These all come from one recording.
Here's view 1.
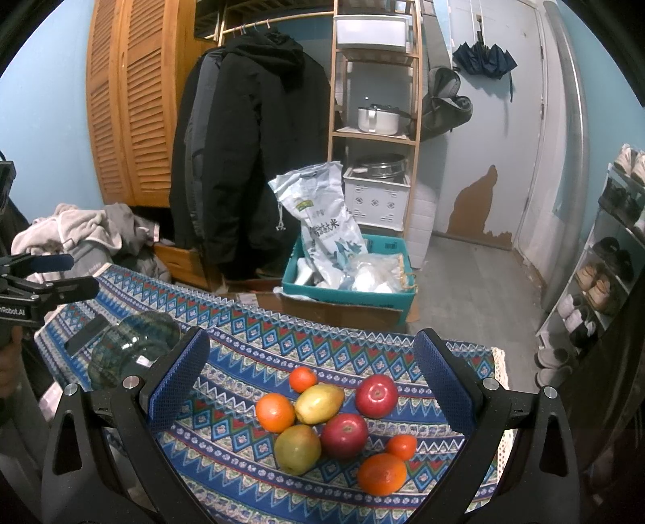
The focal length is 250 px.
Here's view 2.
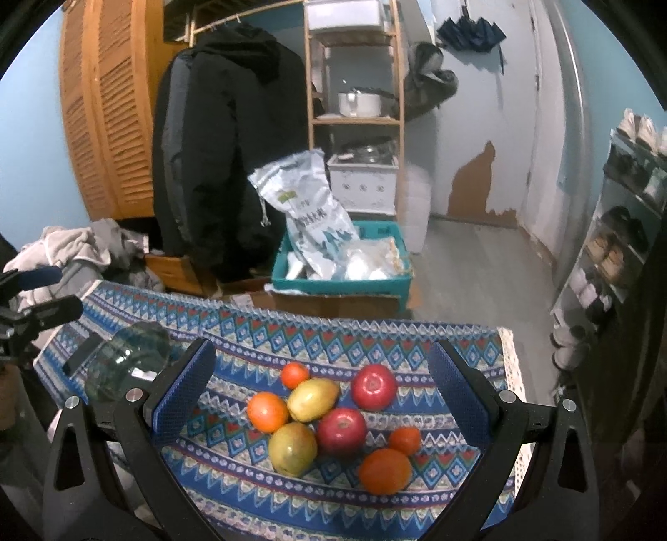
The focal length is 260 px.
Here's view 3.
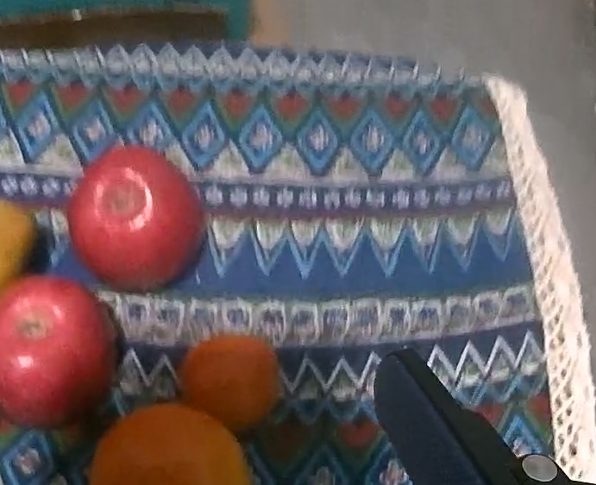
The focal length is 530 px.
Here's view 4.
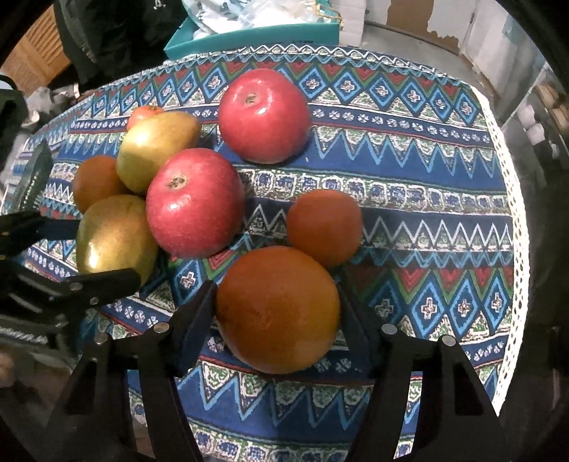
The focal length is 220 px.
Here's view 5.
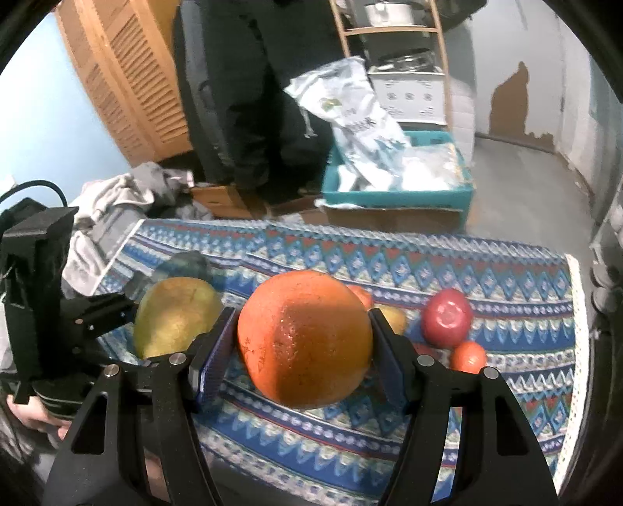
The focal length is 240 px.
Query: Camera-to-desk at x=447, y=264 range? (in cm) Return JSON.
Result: {"answer_cm": 31.1}
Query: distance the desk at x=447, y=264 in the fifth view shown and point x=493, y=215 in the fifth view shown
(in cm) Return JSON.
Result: {"answer_cm": 73.3}
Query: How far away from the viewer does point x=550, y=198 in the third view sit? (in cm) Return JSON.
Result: {"answer_cm": 32.9}
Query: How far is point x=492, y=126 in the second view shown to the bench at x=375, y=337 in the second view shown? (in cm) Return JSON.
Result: {"answer_cm": 152.7}
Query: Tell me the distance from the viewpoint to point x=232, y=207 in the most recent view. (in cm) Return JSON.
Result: {"answer_cm": 105.7}
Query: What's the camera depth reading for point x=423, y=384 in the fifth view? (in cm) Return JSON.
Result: {"answer_cm": 6.1}
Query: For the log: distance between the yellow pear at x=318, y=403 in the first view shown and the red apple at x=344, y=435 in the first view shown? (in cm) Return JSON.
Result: {"answer_cm": 6.3}
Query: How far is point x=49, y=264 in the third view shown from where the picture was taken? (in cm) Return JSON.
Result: {"answer_cm": 28.0}
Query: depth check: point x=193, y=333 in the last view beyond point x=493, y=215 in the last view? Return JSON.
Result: {"answer": false}
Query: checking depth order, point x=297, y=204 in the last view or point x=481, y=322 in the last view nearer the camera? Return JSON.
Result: {"answer": "point x=481, y=322 in the last view"}
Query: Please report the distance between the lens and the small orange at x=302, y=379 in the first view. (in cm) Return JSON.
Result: {"answer_cm": 37.0}
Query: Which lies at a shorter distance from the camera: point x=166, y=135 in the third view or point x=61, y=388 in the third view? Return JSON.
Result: {"answer": "point x=61, y=388 in the third view"}
